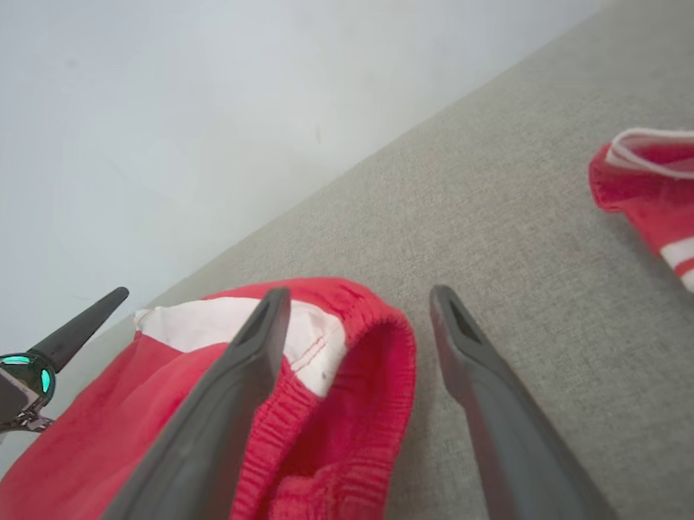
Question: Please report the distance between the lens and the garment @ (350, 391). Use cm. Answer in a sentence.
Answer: From the lens, the garment @ (350, 391) is about 12.6 cm away.

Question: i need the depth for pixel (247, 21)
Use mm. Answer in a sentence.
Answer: In this image, the depth of pixel (247, 21) is roughly 365 mm.

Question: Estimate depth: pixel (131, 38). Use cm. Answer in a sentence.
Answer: Looking through the camera, pixel (131, 38) is about 37.3 cm away.

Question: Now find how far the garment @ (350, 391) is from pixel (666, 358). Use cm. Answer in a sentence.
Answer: The garment @ (350, 391) lies at a distance from pixel (666, 358) of about 9.7 cm.

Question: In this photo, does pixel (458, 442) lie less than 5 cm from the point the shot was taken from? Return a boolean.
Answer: false

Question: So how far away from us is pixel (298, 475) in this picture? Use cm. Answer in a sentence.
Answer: The estimated depth of pixel (298, 475) from the camera is 10.7 cm.

